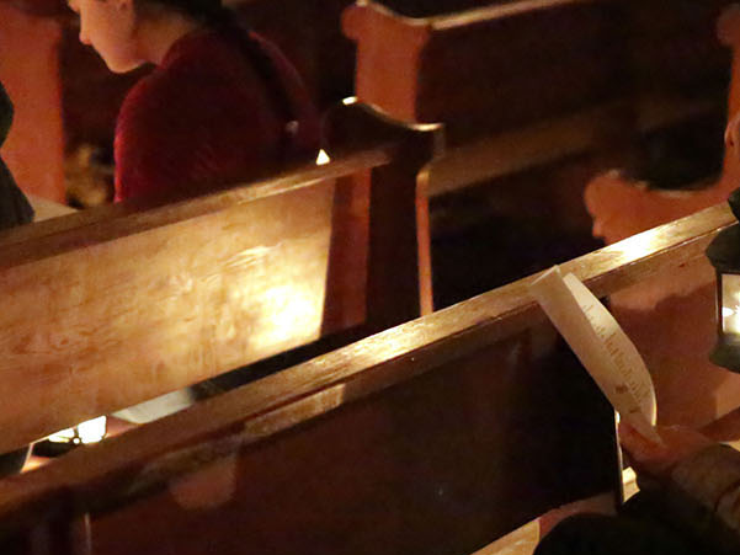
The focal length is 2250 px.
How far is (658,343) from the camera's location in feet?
10.9

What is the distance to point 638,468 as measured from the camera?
8.54ft

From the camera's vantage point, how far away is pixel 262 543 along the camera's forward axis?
2.53m

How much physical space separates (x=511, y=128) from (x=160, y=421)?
144 inches

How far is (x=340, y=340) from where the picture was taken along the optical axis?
4.41 m

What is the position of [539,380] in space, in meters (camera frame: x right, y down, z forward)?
(0.22, 0.14, 2.96)

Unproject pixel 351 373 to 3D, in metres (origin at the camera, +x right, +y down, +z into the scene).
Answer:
(-0.02, 0.11, 2.60)

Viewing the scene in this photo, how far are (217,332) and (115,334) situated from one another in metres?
0.28

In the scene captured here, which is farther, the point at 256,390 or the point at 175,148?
the point at 175,148

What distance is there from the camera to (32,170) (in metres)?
5.91

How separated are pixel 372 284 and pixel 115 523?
2.03 meters

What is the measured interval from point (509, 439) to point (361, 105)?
4.88 ft

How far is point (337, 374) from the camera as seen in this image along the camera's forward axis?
102 inches

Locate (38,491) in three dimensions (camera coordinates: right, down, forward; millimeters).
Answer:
(-306, 199, 2130)

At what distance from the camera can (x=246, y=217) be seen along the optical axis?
4.00 m

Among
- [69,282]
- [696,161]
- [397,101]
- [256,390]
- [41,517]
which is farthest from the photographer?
[696,161]

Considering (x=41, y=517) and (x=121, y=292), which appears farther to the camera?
(x=121, y=292)

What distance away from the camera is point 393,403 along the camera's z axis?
8.88ft

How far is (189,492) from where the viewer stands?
2.41 metres

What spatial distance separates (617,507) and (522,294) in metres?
0.31

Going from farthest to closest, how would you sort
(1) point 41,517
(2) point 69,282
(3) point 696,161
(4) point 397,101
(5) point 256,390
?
(3) point 696,161, (4) point 397,101, (2) point 69,282, (5) point 256,390, (1) point 41,517

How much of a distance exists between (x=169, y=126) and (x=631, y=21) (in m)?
2.87

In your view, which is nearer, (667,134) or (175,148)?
(175,148)
